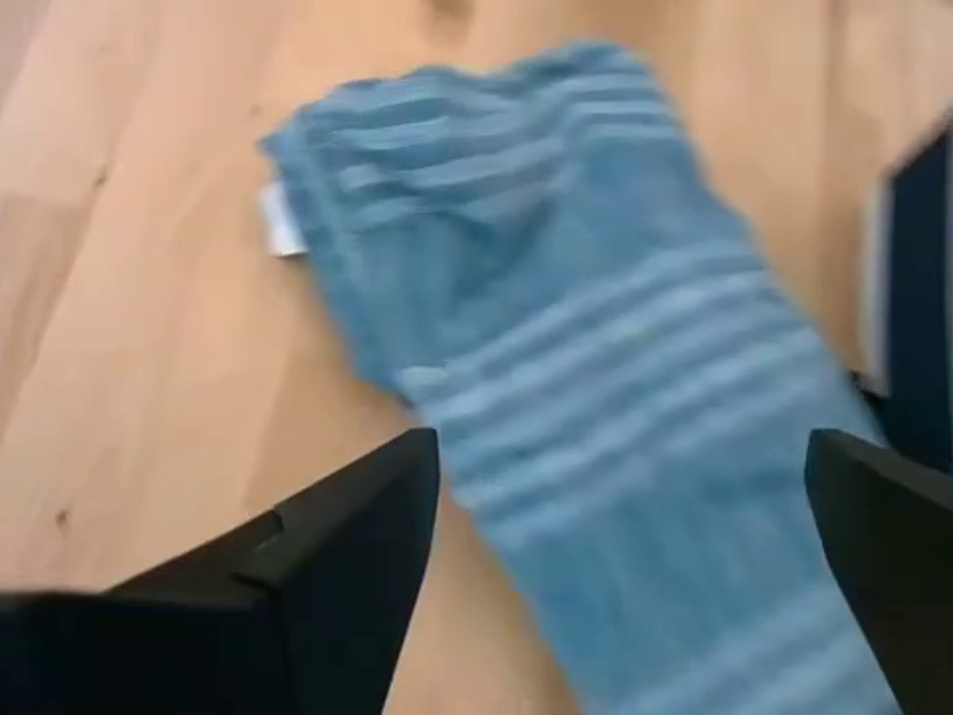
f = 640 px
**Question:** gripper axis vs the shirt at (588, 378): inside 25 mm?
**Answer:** no

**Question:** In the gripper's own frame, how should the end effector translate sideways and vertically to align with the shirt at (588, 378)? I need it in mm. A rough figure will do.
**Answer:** 1 mm to the left; 53 mm down

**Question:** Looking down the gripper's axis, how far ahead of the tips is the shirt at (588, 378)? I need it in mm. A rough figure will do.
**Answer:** 168 mm

